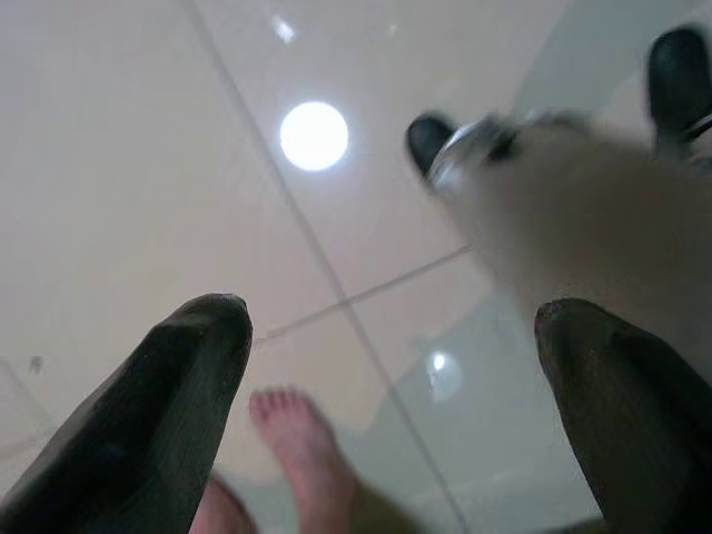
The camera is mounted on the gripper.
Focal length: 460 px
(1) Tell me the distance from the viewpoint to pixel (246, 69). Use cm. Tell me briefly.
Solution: The depth at pixel (246, 69) is 56.5 cm.
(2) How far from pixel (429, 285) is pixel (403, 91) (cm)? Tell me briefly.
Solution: The Euclidean distance from pixel (403, 91) to pixel (429, 285) measures 25.4 cm.
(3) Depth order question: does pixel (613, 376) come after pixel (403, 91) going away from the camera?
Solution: No
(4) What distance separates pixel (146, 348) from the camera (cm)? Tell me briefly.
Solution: The image puts pixel (146, 348) at a depth of 7.2 cm.
